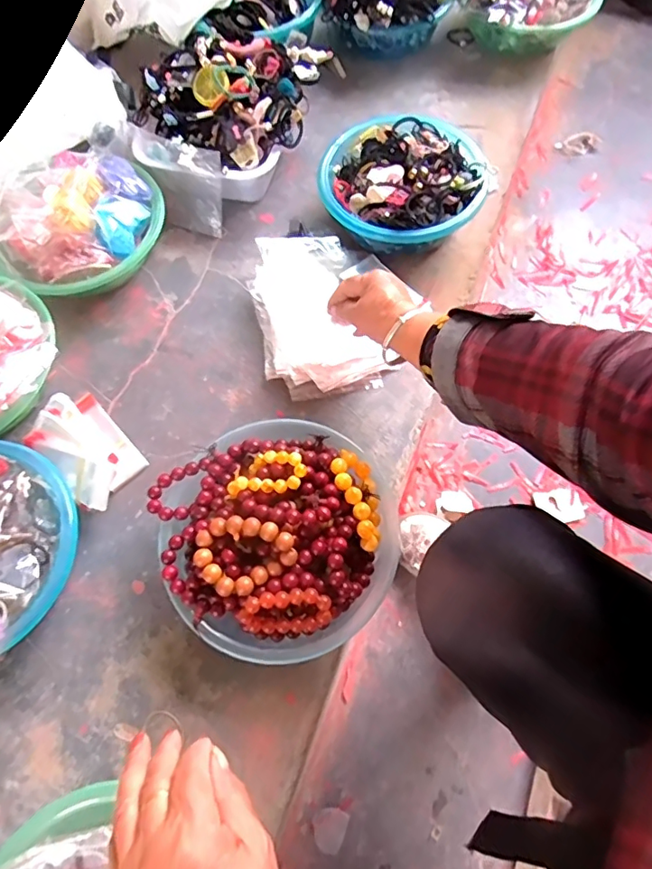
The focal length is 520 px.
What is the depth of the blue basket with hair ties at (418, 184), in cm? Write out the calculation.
Edges: (317, 184), (498, 184)
Actual size ≈ 25.5 cm
Size in the image = 498 - 317 = 181 px
Depth = focal length · actual size / size in the image = 520 · 25.5 / 181 = 73.3 cm
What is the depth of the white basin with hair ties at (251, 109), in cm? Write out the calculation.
Edges: (141, 76), (344, 76)
Actual size ≈ 29.6 cm
Size in the image = 344 - 141 = 203 px
Depth = focal length · actual size / size in the image = 520 · 29.6 / 203 = 75.8 cm
